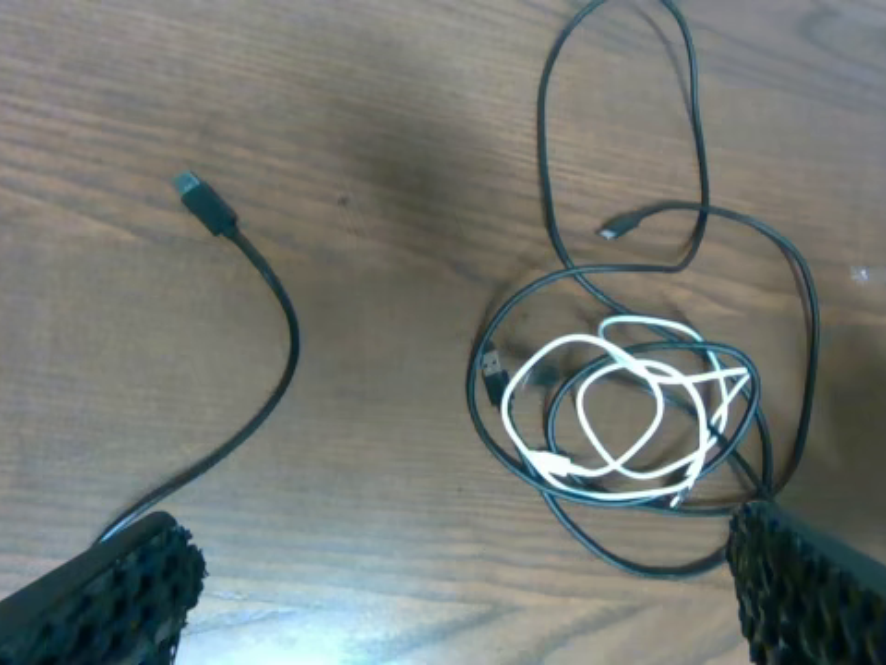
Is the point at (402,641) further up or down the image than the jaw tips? In the image, the point at (402,641) appears further down.
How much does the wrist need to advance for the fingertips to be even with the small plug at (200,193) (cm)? To be level with the small plug at (200,193), the gripper must still advance 25.1 cm.
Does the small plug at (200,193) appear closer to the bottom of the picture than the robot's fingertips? No.
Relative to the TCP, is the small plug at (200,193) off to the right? no
